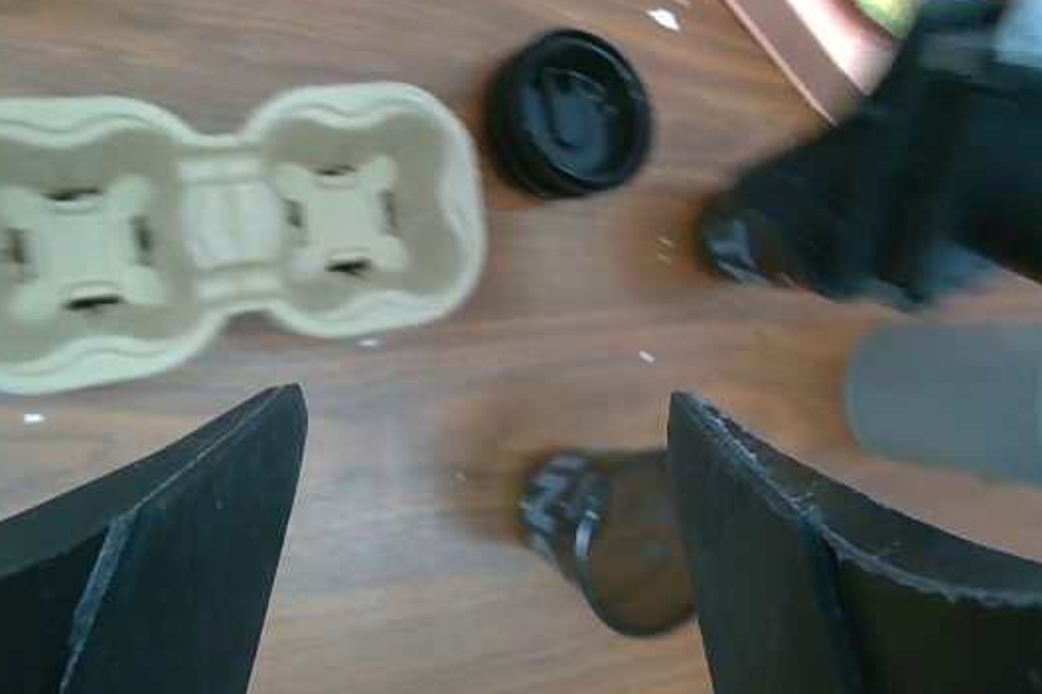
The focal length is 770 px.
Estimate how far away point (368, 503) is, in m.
0.39
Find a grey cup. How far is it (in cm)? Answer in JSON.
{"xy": [967, 401], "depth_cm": 47.4}
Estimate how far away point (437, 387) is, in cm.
41.2
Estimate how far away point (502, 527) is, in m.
0.43
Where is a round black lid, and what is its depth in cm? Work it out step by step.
Position in the image: (569, 140)
Endpoints: (483, 134), (646, 94)
Size in the image = sqrt((646 - 483)^2 + (134 - 94)^2) = 168 px
True size: about 9.4 cm
Depth = focal length * true size / size in the image = 770 * 9.4 / 168 = 43.1 cm
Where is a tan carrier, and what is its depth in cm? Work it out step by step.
Position in the image: (178, 233)
Endpoints: (179, 121), (190, 357)
Size in the image = sqrt((190 - 179)^2 + (357 - 121)^2) = 236 px
True size: about 9.0 cm
Depth = focal length * true size / size in the image = 770 * 9.0 / 236 = 29.4 cm
